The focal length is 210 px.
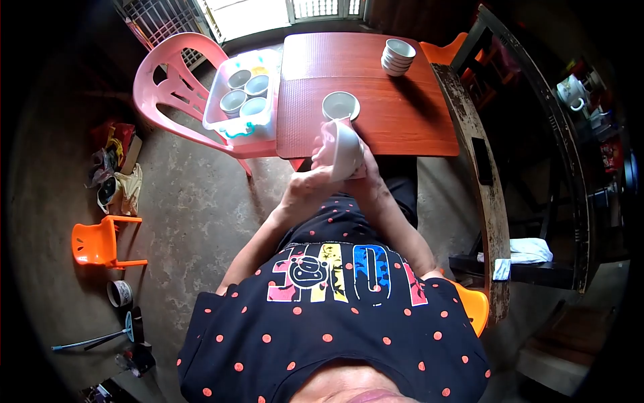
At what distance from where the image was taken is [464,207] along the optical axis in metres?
1.078

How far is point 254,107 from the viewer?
1.930 feet

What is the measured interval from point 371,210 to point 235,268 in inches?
11.03

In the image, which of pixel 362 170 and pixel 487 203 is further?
pixel 487 203

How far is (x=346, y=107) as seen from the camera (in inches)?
20.44

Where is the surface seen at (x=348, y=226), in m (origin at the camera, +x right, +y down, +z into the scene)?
(0.054, 0.052, 0.415)

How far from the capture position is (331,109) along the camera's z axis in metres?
0.516

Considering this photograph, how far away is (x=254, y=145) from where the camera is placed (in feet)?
2.295

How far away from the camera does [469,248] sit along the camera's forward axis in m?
1.046

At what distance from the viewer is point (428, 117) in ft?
1.870

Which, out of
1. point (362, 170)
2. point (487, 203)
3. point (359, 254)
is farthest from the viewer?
point (487, 203)

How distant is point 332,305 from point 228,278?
256 millimetres

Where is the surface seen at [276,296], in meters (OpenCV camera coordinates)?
(-0.054, 0.115, 0.224)

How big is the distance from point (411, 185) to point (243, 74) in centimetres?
72.3

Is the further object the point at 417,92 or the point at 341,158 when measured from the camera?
the point at 417,92

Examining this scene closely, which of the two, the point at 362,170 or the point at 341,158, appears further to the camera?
the point at 362,170

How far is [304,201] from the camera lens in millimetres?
321

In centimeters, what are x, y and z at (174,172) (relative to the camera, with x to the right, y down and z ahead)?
(-103.6, -19.2, 116.5)

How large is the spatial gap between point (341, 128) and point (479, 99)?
5.387 ft

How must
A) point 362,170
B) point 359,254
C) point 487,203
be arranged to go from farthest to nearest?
point 487,203 → point 362,170 → point 359,254

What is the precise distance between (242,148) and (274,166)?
0.439 m

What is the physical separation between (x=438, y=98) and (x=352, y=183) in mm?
535

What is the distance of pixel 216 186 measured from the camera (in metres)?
1.126
